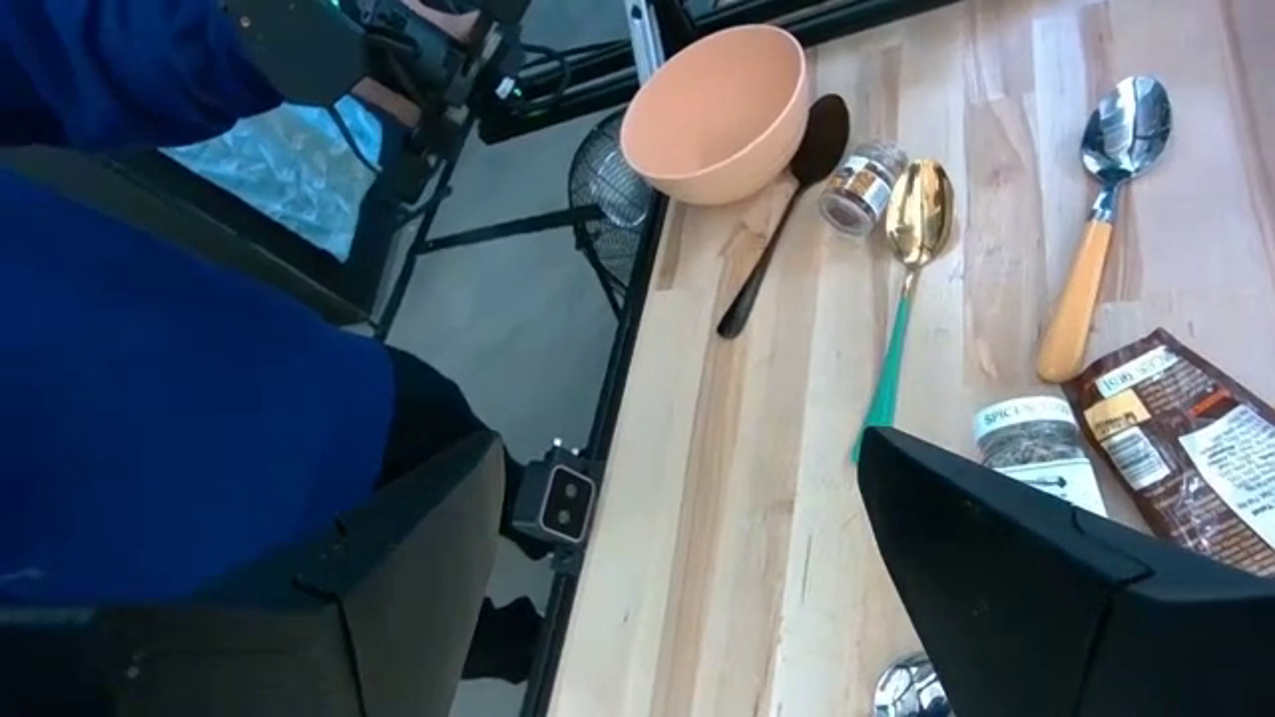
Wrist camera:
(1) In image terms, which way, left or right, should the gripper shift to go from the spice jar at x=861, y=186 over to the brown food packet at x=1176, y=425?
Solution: right
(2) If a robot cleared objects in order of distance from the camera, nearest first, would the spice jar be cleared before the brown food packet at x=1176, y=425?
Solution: no
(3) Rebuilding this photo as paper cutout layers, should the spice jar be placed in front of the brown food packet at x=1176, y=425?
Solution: no
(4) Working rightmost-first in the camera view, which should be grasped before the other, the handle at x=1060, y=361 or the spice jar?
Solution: the handle
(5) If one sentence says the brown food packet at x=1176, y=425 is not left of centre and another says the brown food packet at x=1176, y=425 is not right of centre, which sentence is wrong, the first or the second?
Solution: the second
